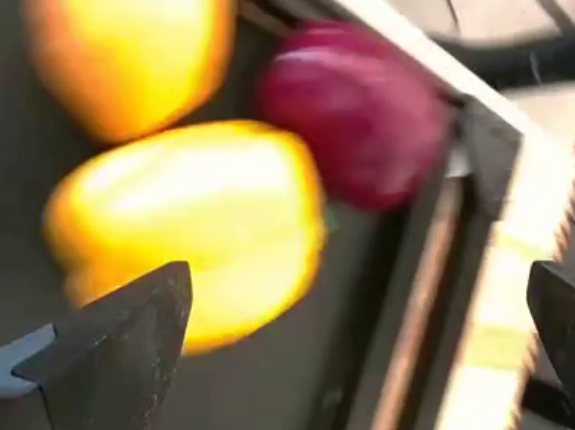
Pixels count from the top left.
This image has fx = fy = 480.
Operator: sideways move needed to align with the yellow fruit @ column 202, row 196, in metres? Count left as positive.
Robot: +0.052
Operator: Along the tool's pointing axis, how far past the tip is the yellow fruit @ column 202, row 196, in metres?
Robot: 0.052
